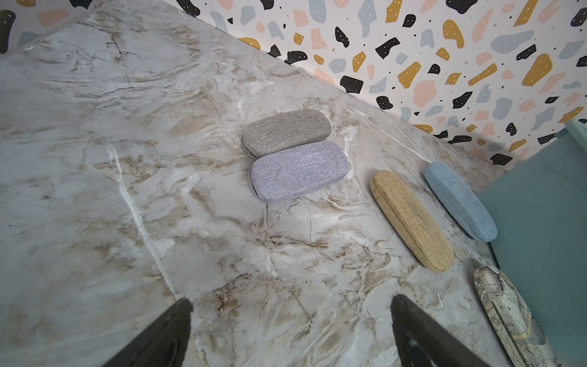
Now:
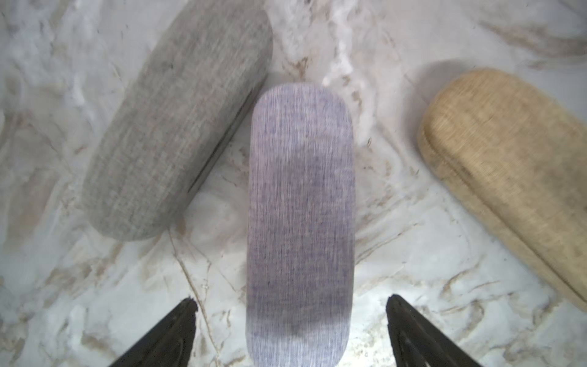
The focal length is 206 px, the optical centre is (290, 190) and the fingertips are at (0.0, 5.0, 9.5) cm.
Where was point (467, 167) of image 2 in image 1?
[385, 192]
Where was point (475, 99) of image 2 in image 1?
[387, 175]
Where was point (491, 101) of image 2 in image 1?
[392, 177]
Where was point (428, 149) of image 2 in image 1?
[373, 185]
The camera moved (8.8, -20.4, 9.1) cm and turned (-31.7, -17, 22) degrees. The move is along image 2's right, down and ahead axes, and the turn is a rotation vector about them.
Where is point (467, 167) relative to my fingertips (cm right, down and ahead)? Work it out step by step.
Match in image 1: (385, 192)
Lens distortion: small
Corrected for the turn = (385, 192) rotated by (31.7, 17, -22) degrees = (476, -26)
Parallax in y = -26 - 167 = -193 px
Pixels from centre = -26 - 190 = -216 px
Depth = (focal length * move down - pixels from centre * move ahead) / parallax = (206 * (-20.4) - (-216) * 9.1) / (-193) = (-4202.4 - (-1965.6)) / (-193) = -2236.8 / (-193) = 11.6 cm
Right of the camera = (x - centre x) * depth / focal length = (467 - 290) * 11.6 / 206 = 10.0 cm
Down from the camera = (y - centre y) * depth / focal length = (167 - 190) * 11.6 / 206 = -1.3 cm
Offset = (right, down, depth) - fingertips = (10.0, -1.3, 11.6) - (0.0, 5.0, 9.5) = (10.0, -6.3, 2.1) cm
If I closed now, would that point be between the fingertips? no
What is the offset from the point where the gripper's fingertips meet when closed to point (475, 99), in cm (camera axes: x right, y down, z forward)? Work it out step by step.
Match in image 1: (387, 175)
Lens distortion: small
Corrected for the turn = (387, 175) rotated by (31.7, 17, -22) degrees = (480, -64)
Parallax in y = -64 - 99 = -163 px
Pixels from centre = -64 - 190 = -254 px
Depth = (focal length * move down - pixels from centre * move ahead) / parallax = (206 * (-20.4) - (-254) * 9.1) / (-163) = (-4202.4 - (-2311.4)) / (-163) = -1891 / (-163) = 11.6 cm
Right of the camera ≈ 10.5 cm
Down from the camera ≈ -4.8 cm
Offset = (right, down, depth) - fingertips = (10.5, -4.8, 11.6) - (0.0, 5.0, 9.5) = (10.5, -9.8, 2.1) cm
If I closed now, would that point be between the fingertips? no
